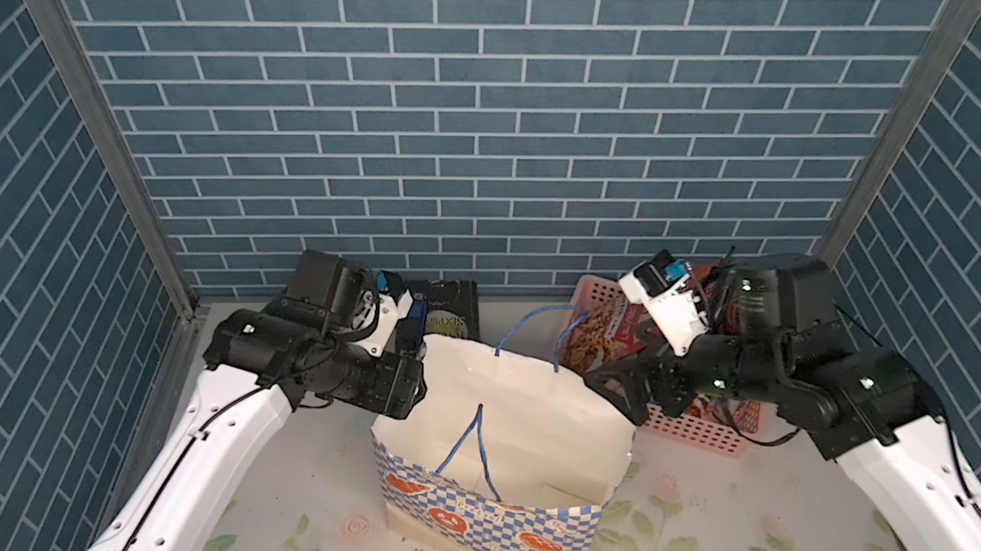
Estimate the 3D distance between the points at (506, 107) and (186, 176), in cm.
53.4
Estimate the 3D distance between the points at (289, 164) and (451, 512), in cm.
63.5
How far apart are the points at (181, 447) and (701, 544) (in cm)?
74.3
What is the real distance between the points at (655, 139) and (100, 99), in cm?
83.4
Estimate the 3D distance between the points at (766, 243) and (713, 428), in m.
0.413
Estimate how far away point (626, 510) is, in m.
0.964
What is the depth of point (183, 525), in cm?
44.0
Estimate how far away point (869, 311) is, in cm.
107.7
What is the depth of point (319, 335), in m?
0.540
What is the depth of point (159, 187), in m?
1.077
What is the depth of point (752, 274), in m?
0.522
